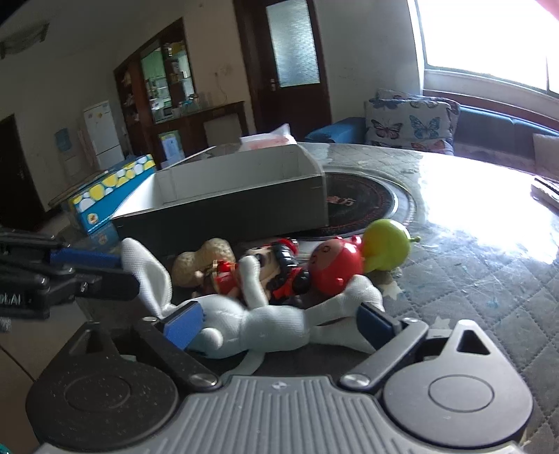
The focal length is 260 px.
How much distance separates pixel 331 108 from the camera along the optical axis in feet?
6.47

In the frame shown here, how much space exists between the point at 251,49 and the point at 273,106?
2.273 feet

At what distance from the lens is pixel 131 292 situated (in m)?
0.14

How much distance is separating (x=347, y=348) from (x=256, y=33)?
2.96 metres

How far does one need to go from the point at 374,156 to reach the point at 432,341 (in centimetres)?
54.7

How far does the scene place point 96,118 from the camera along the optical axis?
3.10 metres

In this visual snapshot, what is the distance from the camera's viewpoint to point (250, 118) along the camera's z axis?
2.53 m

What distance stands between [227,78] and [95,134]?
253.6 cm

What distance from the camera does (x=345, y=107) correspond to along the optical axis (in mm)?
1904

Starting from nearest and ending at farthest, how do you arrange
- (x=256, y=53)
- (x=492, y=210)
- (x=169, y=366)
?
(x=169, y=366) → (x=492, y=210) → (x=256, y=53)

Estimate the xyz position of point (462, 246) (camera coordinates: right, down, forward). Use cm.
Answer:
(21.5, 0.7, 24.9)

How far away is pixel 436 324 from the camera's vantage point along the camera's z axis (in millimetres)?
179

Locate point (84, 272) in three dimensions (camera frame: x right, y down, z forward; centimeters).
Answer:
(-10.9, 1.8, 11.5)

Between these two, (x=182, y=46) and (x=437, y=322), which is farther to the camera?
(x=182, y=46)

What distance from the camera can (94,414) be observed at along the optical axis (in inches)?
1.36

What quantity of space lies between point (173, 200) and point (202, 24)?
2.94m

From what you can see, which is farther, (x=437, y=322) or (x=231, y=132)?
(x=231, y=132)

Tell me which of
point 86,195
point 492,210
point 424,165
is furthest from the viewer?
point 424,165

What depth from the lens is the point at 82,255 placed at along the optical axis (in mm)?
146

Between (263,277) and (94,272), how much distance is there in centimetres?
12.5

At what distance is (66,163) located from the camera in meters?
3.11

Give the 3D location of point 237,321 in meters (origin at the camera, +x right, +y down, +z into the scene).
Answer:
(-0.029, 0.055, 0.171)

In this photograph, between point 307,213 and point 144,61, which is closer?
point 307,213
